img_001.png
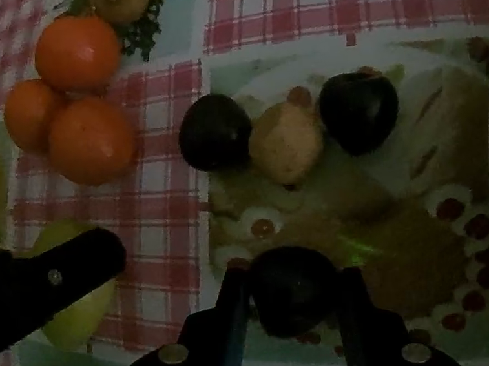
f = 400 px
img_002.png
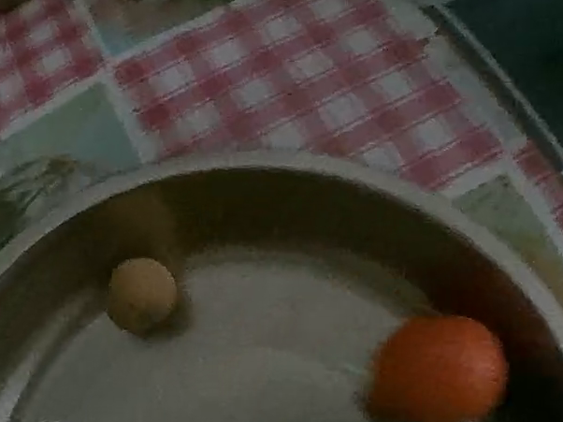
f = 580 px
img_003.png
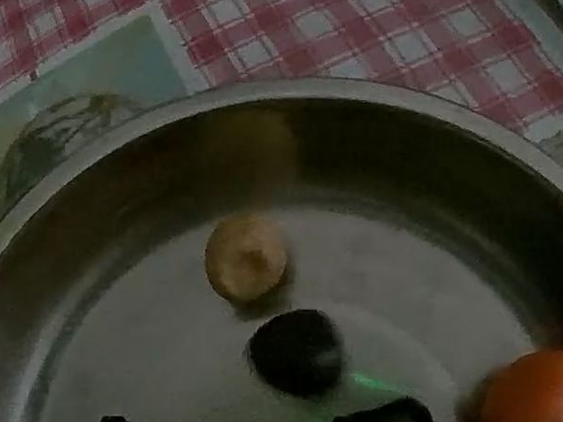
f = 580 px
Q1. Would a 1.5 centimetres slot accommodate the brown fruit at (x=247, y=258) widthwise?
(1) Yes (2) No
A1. 2

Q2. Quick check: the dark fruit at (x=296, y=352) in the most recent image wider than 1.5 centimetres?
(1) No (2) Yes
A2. 2

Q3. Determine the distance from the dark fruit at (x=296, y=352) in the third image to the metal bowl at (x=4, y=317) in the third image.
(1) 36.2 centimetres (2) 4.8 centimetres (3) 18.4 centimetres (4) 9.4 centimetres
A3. 4

